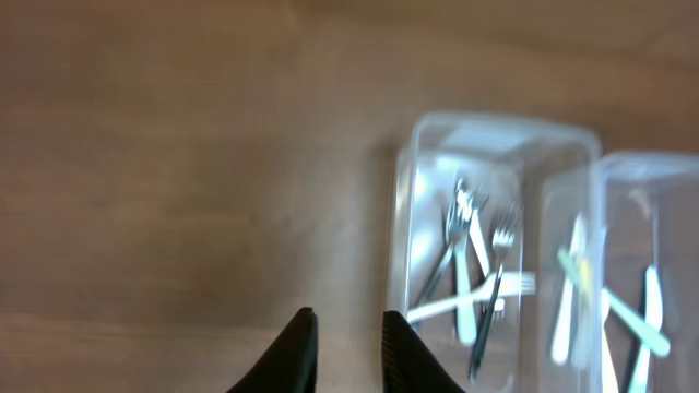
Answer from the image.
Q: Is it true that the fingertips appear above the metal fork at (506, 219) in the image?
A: no
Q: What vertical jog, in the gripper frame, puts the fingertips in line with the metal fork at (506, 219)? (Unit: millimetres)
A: down by 140 mm
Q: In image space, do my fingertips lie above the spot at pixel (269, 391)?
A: yes
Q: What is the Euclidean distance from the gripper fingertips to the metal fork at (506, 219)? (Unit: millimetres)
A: 382 mm
